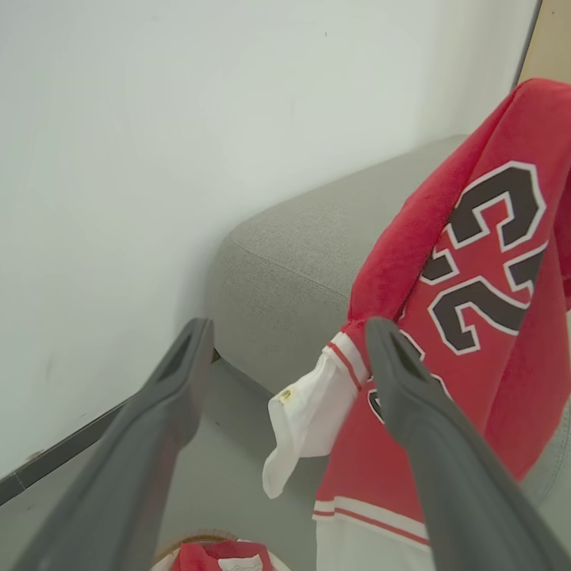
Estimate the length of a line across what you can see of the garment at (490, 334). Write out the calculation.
Real size ≈ 14.0 cm
Edge pixels: (369, 254), (570, 387)
Size in the image = √((570 − 369)² + (387 − 254)²) = 241 px
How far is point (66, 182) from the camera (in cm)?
46.3
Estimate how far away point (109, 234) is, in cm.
53.3
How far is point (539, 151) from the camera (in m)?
0.181
